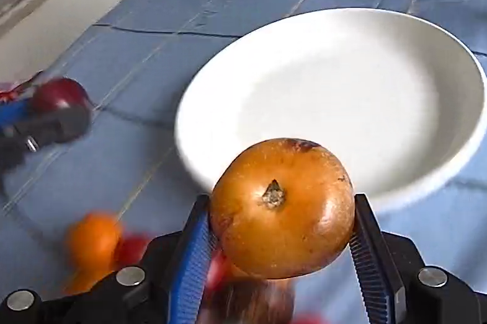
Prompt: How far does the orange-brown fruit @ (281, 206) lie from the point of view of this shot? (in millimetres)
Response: 102mm

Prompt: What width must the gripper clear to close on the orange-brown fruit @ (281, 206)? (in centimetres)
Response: 4cm

